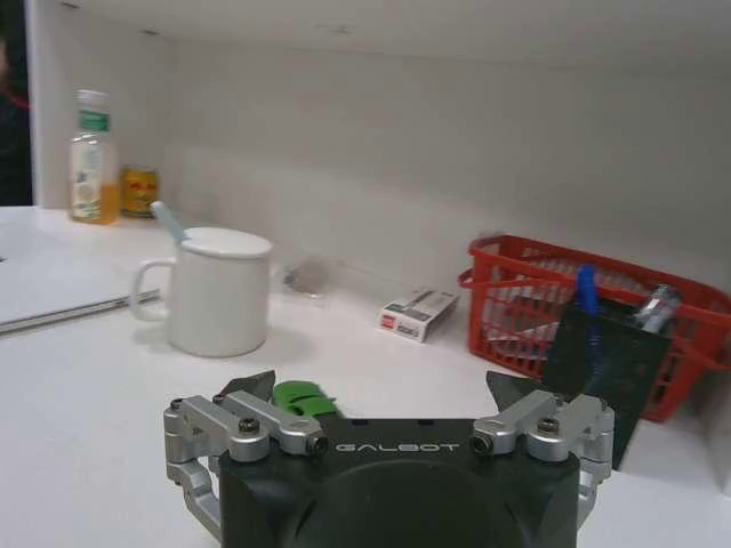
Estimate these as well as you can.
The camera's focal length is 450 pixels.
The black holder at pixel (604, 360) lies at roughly 32.2 cm from the camera.
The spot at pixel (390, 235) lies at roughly 69.5 cm from the camera.
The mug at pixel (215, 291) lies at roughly 36.9 cm from the camera.
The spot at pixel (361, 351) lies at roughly 45.1 cm from the camera.
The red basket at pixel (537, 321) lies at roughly 43.4 cm from the camera.
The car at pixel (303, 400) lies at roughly 31.3 cm from the camera.
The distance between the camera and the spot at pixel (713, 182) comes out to 48.4 cm.
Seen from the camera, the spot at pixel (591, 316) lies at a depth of 32.4 cm.
